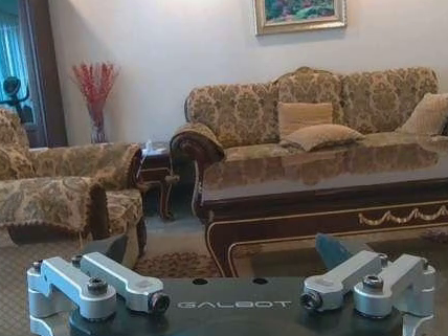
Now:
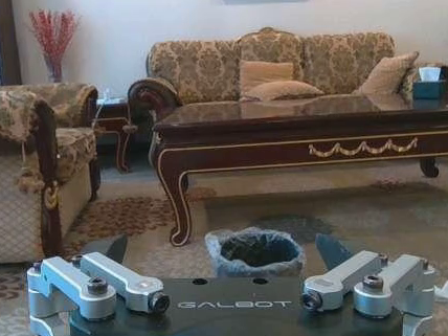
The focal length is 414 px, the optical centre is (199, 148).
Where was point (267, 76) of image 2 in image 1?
[306, 118]
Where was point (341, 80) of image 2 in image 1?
[383, 118]
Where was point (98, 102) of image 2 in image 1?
[141, 154]
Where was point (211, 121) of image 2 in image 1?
[259, 195]
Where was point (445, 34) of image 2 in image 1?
out of view
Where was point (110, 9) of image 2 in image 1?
[148, 57]
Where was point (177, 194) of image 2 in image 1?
[226, 265]
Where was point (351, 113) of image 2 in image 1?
[401, 182]
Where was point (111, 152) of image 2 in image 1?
[153, 196]
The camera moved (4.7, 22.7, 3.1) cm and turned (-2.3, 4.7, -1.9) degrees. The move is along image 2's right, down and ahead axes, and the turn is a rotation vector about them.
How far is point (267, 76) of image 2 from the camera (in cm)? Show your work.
In image 1: (306, 118)
Lens distortion: small
Corrected for the turn = (306, 118) rotated by (2.3, -4.7, 1.9) degrees = (272, 105)
Shift in y = 105 − 76 = 29 px
Pixels from centre = 105 − 148 = -43 px
Depth = (focal length × move down − pixels from centre × move ahead) ÷ shift = (414 × 22.7 − (-43) × 3.1) ÷ 29 = (9397.8 − (-133.3)) ÷ 29 = 9531.1 ÷ 29 = 328.7 cm
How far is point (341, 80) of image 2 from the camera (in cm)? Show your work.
In image 1: (383, 118)
Lens distortion: small
Corrected for the turn = (383, 118) rotated by (2.3, -4.7, 1.9) degrees = (345, 108)
Shift in y = 108 − 80 = 28 px
Pixels from centre = 108 − 148 = -40 px
Depth = (focal length × move down − pixels from centre × move ahead) ÷ shift = (414 × 22.7 − (-40) × 3.1) ÷ 28 = (9397.8 − (-124)) ÷ 28 = 9521.8 ÷ 28 = 340.1 cm
